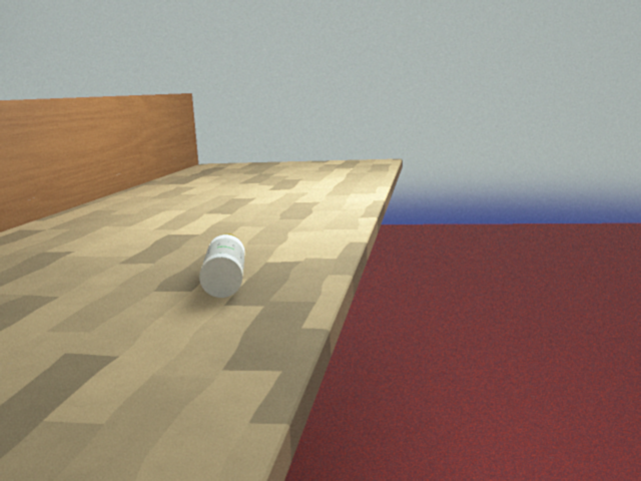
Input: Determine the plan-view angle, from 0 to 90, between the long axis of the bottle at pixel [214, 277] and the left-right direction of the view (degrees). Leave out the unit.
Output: 84
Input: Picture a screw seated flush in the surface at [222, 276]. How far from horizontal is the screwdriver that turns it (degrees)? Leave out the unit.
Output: 0
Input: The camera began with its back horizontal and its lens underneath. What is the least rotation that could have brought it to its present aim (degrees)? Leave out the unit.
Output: 76
